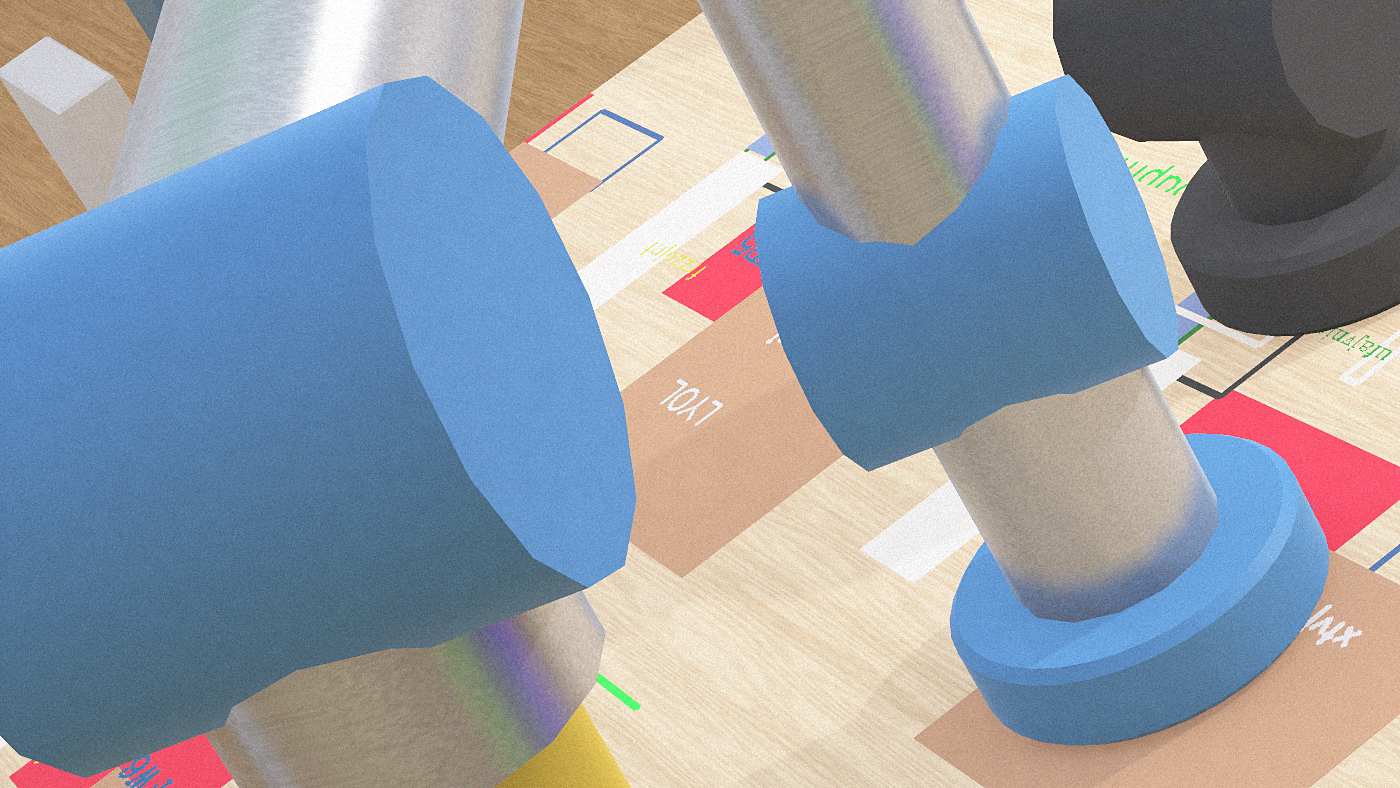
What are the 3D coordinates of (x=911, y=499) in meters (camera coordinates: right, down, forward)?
(0.081, 0.040, 1.513)

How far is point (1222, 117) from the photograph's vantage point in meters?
1.441

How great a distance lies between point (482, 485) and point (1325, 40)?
79.5cm

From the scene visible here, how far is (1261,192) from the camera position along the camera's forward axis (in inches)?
57.83

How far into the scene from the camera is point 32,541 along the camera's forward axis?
692mm

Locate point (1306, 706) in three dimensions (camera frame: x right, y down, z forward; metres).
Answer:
(0.198, 0.102, 1.288)

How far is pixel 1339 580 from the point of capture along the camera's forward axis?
4.384 ft

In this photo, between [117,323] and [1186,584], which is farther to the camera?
[1186,584]

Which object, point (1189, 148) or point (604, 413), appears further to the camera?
point (1189, 148)

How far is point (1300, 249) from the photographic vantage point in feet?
4.769

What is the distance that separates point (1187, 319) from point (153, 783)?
46.3 centimetres

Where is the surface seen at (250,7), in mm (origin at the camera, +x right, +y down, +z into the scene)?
(-89, -77, 784)

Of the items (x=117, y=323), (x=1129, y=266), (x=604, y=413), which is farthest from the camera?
(x=1129, y=266)

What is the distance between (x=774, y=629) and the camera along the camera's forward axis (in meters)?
1.485

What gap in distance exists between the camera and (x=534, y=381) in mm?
718

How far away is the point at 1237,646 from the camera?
1302 millimetres

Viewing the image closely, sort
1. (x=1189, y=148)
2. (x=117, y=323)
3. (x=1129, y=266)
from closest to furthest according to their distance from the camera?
(x=117, y=323) < (x=1129, y=266) < (x=1189, y=148)

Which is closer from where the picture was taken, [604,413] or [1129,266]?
[604,413]

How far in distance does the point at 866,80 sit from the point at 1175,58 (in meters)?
0.234

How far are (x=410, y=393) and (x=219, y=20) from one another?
0.481 feet

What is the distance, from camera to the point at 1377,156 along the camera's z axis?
1.461 meters

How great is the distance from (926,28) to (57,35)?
424.7cm

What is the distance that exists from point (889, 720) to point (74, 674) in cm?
71.9
